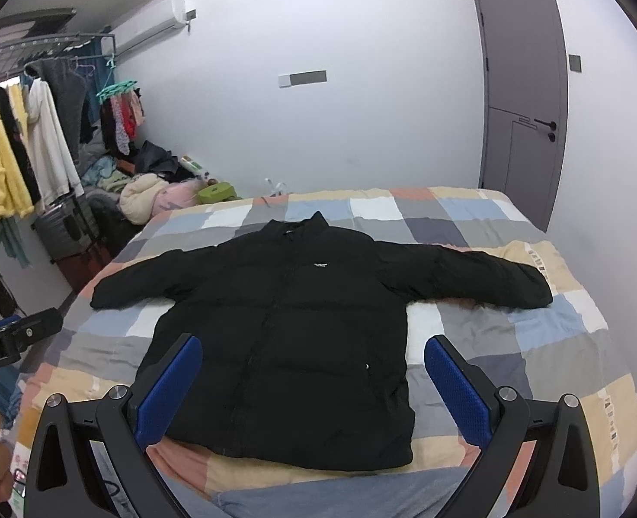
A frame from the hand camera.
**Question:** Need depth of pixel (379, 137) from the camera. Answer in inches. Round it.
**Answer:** 70 in

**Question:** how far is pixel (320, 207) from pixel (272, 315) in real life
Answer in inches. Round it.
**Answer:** 24 in

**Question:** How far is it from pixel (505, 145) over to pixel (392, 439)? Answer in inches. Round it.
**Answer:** 76 in

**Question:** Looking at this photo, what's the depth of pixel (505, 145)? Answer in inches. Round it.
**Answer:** 55 in

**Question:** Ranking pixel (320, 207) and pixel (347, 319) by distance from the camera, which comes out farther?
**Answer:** pixel (320, 207)

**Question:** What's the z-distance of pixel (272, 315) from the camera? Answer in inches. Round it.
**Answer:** 22 in

